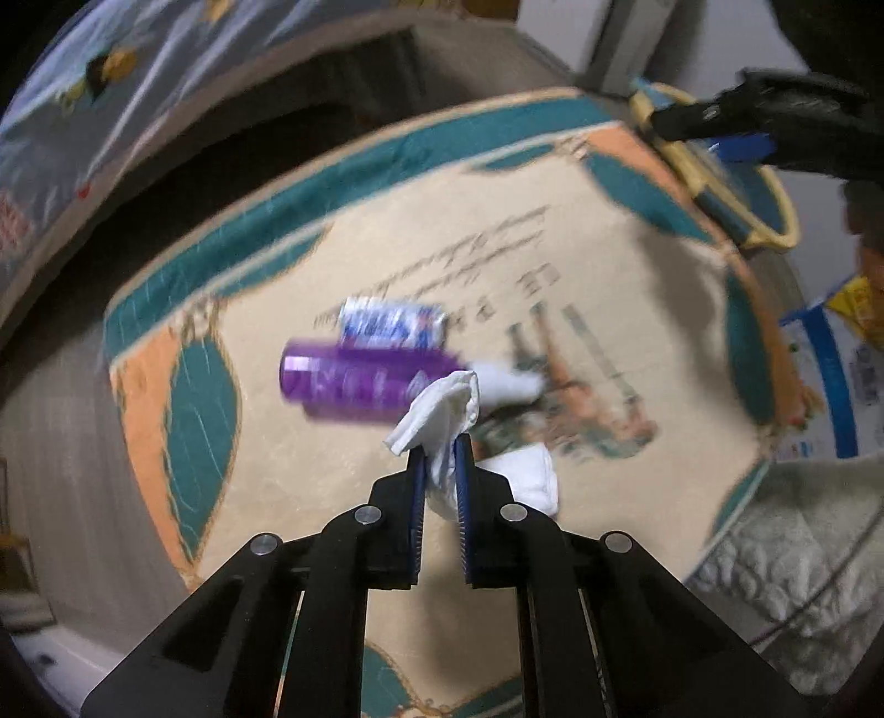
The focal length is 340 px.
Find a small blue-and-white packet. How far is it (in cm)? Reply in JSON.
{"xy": [389, 323], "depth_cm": 17.3}
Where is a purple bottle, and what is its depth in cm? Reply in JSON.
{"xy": [353, 380], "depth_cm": 14.9}
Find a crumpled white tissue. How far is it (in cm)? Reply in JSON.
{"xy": [442, 408], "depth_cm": 11.1}
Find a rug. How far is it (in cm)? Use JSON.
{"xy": [608, 309], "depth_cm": 19.6}
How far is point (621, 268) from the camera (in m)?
0.204
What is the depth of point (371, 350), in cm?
15.9
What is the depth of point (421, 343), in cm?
17.0
